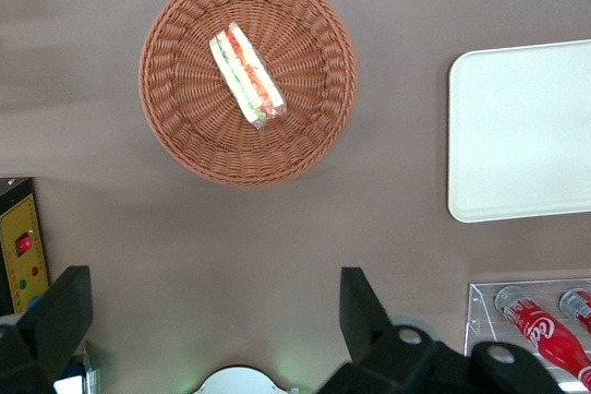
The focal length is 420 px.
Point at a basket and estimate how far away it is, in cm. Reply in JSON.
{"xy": [171, 121], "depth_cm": 60.3}
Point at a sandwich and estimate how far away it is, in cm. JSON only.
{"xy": [248, 75], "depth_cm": 51.8}
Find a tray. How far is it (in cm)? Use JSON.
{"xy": [520, 127], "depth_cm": 63.3}
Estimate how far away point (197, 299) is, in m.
0.706
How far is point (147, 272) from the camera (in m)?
0.695
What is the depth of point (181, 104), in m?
0.616
